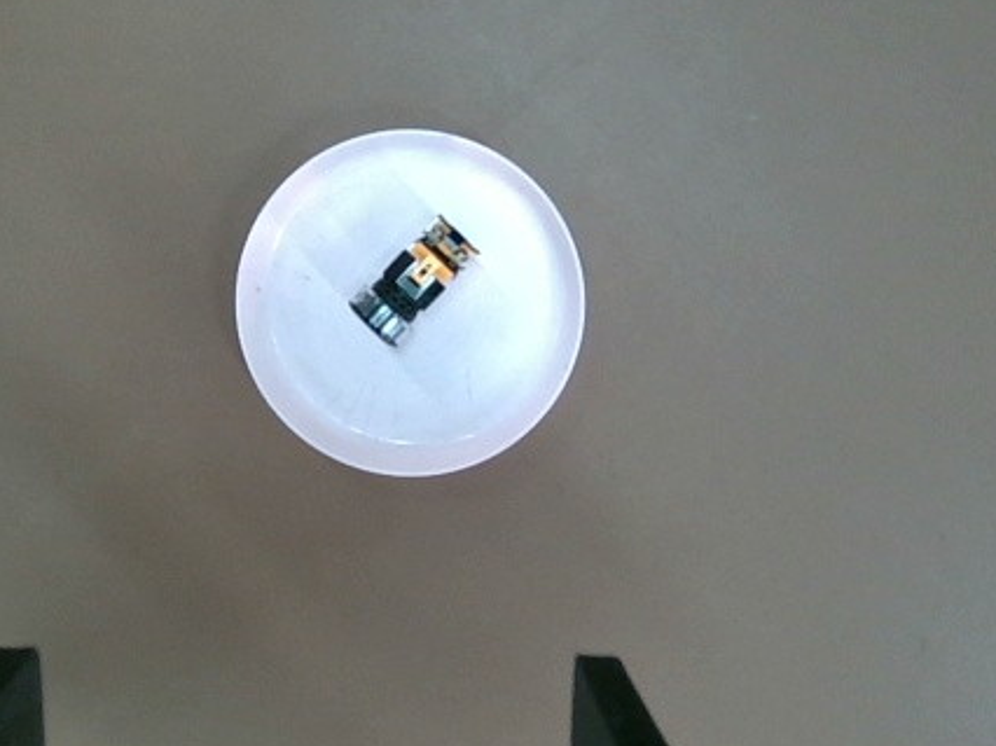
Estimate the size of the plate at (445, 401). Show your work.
Real size ≈ 18.7 cm
Edges: (410, 129), (410, 475)
Apparent size = 475 - 129 = 346 px
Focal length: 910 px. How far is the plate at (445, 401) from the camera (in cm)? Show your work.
Depth = focal length · real size / apparent size = 910 · 18.7 / 346 = 49.2 cm
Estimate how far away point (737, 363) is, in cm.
48.4
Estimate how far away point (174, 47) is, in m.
0.49
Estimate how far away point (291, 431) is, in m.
0.52
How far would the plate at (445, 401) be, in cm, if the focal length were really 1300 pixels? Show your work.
Depth = focal length · real size / apparent size = 1300 · 18.7 / 346 = 70.3 cm
